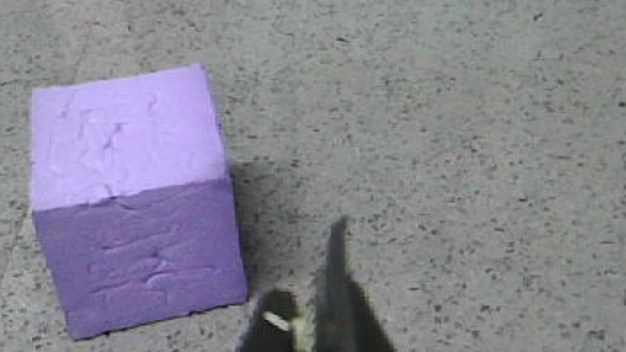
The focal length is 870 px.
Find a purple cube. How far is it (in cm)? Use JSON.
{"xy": [130, 192], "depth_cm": 25.6}
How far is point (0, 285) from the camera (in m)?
0.31
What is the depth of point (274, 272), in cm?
30.4
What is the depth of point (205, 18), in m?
0.44
